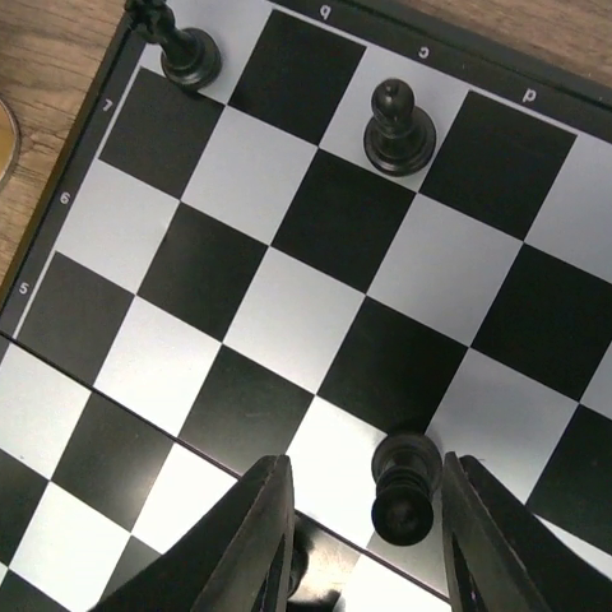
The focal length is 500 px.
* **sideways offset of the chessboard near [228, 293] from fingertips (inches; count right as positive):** -1.6
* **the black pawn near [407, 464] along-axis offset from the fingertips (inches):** 0.7
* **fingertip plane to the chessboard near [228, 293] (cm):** 6.1
